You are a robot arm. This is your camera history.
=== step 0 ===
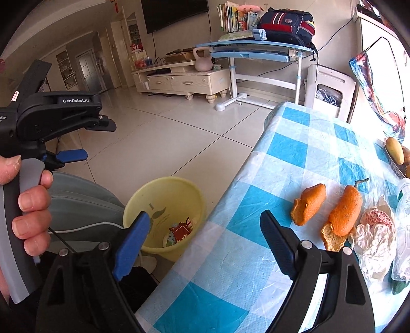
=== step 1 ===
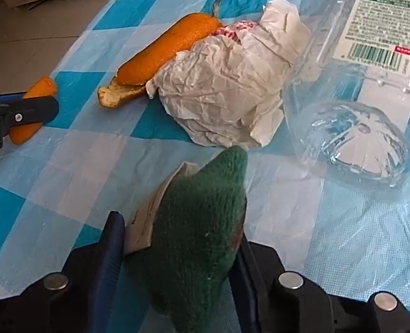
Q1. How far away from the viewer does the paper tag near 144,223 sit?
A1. 105 millimetres.

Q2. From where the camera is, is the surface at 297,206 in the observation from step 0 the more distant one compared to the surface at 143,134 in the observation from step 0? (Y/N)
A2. N.

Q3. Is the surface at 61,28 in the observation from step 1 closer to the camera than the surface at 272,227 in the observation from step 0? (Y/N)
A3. N.

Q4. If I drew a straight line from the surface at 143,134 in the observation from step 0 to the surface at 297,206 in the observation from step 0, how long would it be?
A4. 1231 millimetres.

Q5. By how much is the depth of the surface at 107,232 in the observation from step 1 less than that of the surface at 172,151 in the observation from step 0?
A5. 839 millimetres.

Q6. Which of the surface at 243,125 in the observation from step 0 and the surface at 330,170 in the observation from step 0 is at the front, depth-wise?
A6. The surface at 330,170 in the observation from step 0.

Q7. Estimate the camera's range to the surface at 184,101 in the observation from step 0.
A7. 1503 millimetres.

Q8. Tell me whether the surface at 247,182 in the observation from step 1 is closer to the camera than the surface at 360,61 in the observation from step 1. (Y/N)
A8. N.

